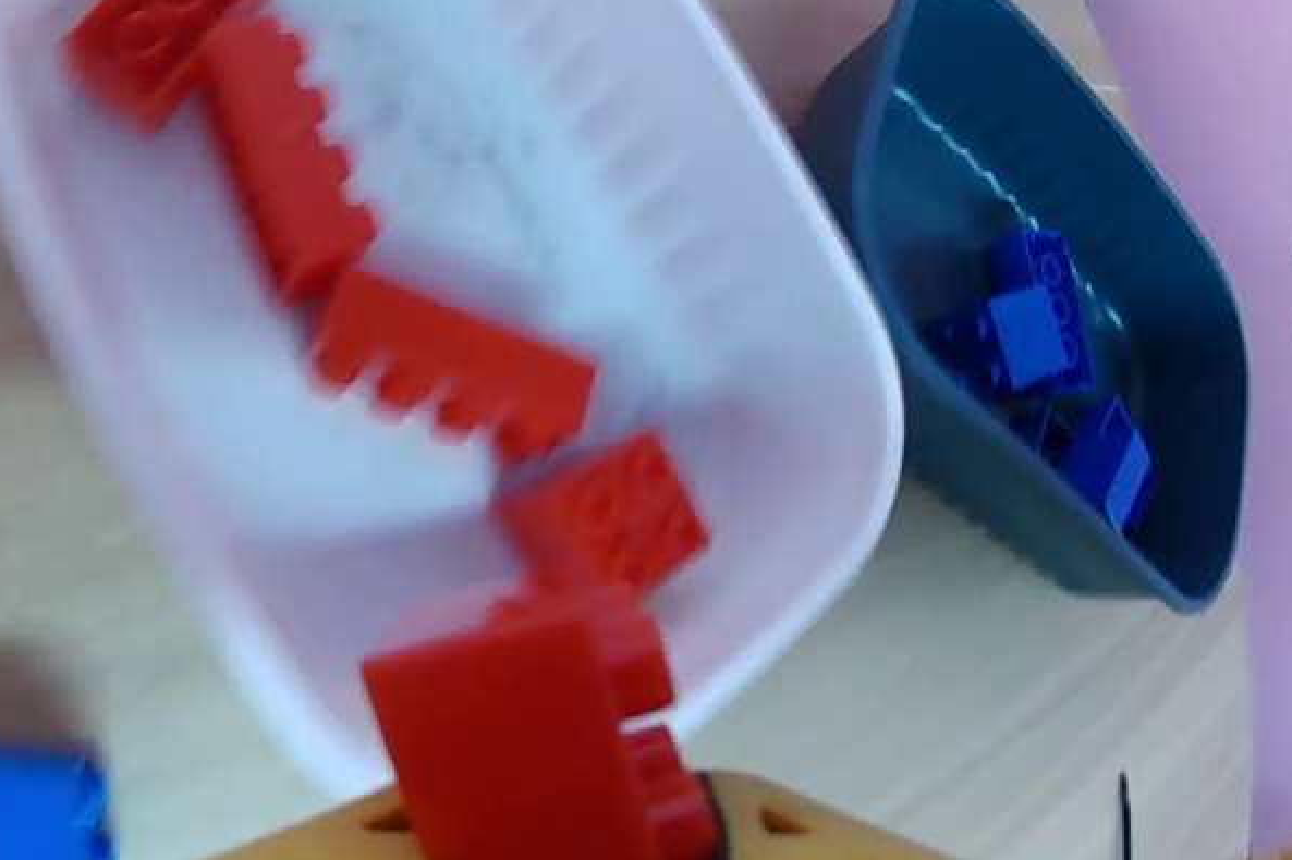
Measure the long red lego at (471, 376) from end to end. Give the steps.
Physical size ≈ 6.4 cm
Opposite edges: (323, 314), (583, 424)
Size in the image = √((583 - 323)² + (424 - 314)²) = 282 px
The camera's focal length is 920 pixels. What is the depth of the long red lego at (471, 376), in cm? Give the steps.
Distance = focal length × physical size / size in the image = 920 × 6.4 / 282 = 20.9 cm
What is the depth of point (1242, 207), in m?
0.453
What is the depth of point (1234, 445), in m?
0.313
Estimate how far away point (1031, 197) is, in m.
0.346
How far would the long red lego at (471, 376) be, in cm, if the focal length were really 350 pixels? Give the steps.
Distance = focal length × physical size / size in the image = 350 × 6.4 / 282 = 7.9 cm
